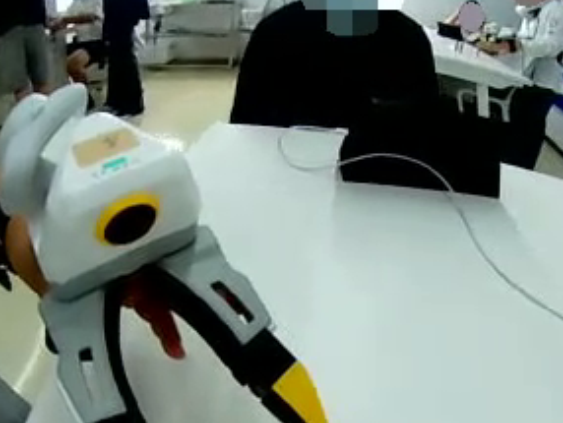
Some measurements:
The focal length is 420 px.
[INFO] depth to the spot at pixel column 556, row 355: 29 cm
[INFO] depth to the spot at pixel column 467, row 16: 343 cm
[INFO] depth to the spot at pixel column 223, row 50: 419 cm
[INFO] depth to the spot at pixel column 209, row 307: 19 cm
